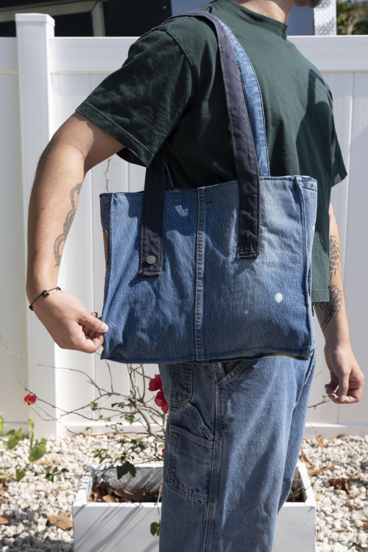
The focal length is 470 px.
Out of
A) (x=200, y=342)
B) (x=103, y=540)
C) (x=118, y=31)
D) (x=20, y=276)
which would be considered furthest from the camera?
(x=118, y=31)

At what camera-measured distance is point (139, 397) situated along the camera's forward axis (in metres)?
2.38

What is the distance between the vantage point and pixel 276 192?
0.93 meters

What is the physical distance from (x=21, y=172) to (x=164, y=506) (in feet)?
6.68

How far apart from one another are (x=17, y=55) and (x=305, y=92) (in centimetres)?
192

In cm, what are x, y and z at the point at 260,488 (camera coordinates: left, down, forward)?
(-17, 46, 103)

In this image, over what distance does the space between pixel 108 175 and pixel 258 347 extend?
1.92m

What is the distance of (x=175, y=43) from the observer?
92 centimetres

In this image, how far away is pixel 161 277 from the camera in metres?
0.95

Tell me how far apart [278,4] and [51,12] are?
5.49m

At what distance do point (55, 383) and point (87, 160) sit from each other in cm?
193

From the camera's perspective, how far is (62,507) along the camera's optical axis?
229cm

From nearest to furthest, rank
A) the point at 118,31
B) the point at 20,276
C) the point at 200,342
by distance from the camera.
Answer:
the point at 200,342
the point at 20,276
the point at 118,31

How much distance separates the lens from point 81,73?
8.26 ft

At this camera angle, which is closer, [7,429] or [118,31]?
[7,429]

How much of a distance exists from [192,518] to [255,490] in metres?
0.15

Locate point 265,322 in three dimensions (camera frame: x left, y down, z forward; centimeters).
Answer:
(-16, 9, 91)

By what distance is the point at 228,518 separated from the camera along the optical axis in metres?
1.03

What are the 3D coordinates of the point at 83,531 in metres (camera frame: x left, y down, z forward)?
(0.38, 0.98, 1.82)

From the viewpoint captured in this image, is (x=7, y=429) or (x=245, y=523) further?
(x=7, y=429)

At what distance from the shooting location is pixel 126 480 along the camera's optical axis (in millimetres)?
2076

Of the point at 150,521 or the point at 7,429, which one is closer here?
the point at 150,521

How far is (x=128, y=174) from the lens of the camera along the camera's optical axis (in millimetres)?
2613
